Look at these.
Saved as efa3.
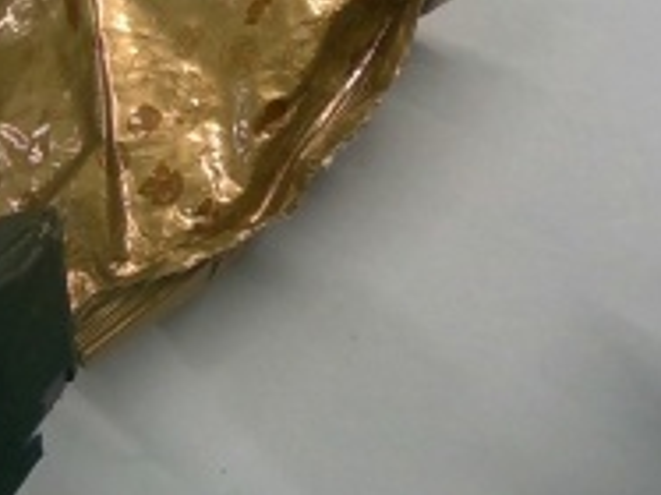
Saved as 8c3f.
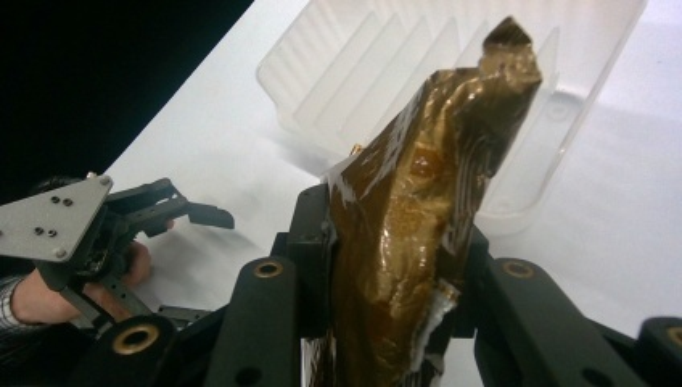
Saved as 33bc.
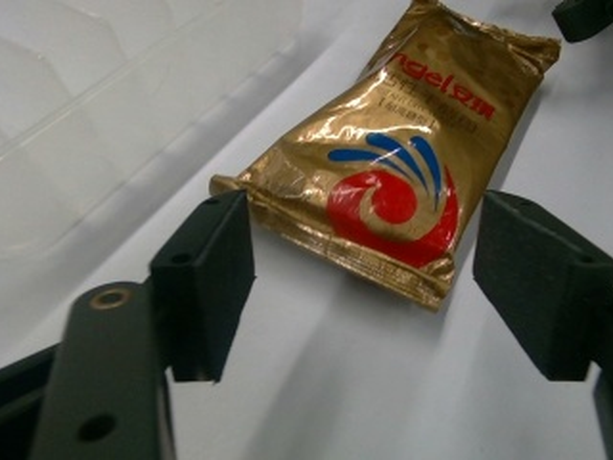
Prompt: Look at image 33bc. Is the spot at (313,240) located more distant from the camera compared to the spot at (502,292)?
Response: yes

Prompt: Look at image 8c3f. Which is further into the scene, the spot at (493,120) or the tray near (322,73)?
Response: tray near (322,73)

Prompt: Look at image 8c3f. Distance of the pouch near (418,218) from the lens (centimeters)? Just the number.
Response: 6.1

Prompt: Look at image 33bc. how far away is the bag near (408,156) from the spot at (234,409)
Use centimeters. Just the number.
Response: 11.1

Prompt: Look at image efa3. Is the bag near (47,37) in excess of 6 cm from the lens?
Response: yes

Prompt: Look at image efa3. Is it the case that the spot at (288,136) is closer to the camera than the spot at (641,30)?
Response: yes

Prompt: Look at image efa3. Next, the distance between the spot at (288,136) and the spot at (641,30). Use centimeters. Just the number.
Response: 7.7

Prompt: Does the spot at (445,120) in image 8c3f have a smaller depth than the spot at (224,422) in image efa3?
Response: yes

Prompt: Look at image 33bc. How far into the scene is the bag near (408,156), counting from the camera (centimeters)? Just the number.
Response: 16.2

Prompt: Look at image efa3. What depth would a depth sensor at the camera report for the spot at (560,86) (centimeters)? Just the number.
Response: 14.1

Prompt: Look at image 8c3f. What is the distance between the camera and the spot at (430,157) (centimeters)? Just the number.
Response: 6.2

